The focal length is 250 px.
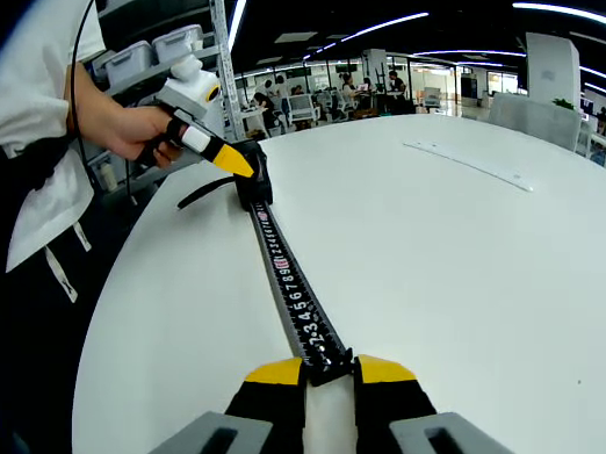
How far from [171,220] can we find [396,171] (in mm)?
363

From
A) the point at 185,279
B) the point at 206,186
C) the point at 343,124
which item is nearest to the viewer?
the point at 185,279

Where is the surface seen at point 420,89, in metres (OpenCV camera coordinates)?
(2.743, -3.419, 4.810)

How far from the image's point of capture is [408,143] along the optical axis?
19.03 inches

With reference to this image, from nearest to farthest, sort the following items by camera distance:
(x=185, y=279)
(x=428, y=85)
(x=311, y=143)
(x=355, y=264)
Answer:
(x=355, y=264), (x=185, y=279), (x=311, y=143), (x=428, y=85)

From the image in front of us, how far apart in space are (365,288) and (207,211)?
269 millimetres

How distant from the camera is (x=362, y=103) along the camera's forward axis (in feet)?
15.617

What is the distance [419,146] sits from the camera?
44.9 centimetres

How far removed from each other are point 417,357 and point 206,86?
14.16 inches

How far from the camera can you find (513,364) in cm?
8.4

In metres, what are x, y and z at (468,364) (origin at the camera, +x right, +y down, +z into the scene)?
(0.091, 0.077, 0.098)

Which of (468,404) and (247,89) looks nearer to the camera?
(468,404)

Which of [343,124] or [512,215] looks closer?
[512,215]

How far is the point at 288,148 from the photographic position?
599 mm

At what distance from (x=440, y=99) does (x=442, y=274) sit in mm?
6120

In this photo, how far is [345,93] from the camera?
501.1 cm

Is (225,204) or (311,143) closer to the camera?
(225,204)

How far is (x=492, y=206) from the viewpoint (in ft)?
0.731

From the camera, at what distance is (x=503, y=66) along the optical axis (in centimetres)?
366.8

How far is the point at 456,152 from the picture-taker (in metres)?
0.397

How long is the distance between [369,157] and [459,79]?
21.921 ft

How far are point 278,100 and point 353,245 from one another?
18.040ft

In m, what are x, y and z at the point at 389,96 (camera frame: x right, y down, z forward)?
(1.698, -2.729, 4.341)
